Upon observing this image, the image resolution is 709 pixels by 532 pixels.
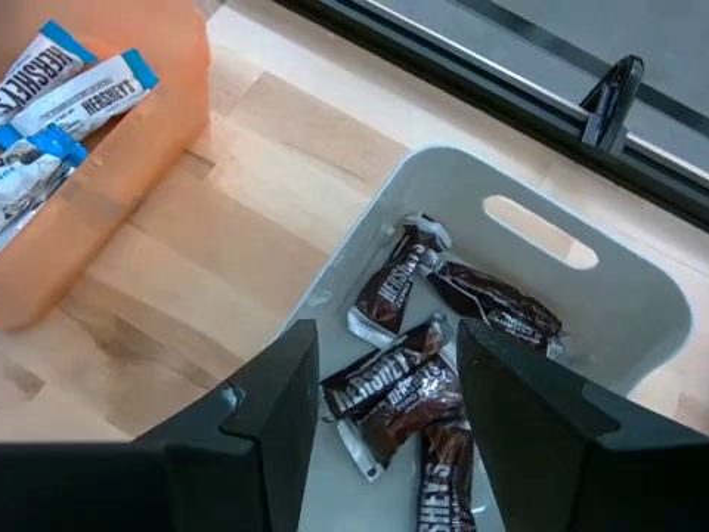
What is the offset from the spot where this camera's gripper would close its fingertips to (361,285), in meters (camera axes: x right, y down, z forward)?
(-0.007, -0.007, 0.147)

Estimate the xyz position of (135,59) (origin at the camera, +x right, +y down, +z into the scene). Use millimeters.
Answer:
(-132, -125, 288)

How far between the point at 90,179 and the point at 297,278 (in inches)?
4.36

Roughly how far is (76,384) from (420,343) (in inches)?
6.78

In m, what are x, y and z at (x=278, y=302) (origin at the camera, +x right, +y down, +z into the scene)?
(-0.041, 0.019, 0.260)

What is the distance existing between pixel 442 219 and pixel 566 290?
0.070 meters

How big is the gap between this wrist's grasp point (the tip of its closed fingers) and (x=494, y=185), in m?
0.128

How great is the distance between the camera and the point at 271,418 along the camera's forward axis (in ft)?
0.205

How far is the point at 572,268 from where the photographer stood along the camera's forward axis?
0.225 m

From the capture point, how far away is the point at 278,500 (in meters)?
0.068

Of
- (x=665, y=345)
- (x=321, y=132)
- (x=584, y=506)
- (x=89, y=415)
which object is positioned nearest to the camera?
(x=584, y=506)

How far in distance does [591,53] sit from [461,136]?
1.470 metres

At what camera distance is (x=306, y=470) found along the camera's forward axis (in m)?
0.088

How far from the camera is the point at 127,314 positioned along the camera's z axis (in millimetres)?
250

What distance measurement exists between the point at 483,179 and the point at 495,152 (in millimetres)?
102

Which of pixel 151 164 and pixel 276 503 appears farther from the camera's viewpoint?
pixel 151 164

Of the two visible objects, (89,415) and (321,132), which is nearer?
(89,415)

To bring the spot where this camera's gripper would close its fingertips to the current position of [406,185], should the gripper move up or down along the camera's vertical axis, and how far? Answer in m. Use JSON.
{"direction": "up", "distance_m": 0.055}

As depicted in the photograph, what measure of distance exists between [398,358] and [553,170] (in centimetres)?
16.3

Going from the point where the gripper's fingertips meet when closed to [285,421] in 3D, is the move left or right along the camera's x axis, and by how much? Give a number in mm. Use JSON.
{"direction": "left", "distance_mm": 20}

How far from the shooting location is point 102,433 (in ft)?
0.755

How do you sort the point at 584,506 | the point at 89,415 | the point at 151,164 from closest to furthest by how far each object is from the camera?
1. the point at 584,506
2. the point at 89,415
3. the point at 151,164

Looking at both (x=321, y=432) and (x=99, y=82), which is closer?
(x=321, y=432)

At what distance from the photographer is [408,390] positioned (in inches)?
9.15

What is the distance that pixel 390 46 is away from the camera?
0.313 meters

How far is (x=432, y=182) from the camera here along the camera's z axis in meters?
0.228

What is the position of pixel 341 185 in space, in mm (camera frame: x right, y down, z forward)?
(-7, -48, 288)
